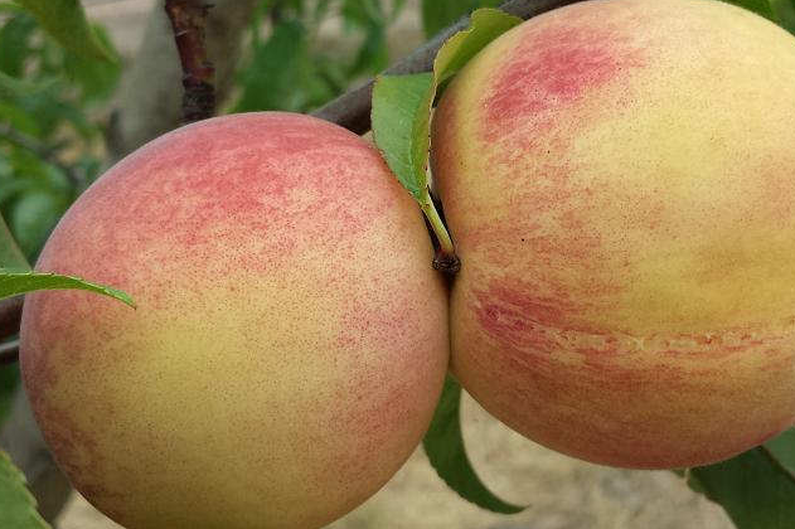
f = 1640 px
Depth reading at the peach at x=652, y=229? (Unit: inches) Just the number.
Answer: 9.5
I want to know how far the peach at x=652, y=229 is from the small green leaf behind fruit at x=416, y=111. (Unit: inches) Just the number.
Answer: 1.8
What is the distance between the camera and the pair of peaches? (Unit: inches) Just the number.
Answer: 9.8
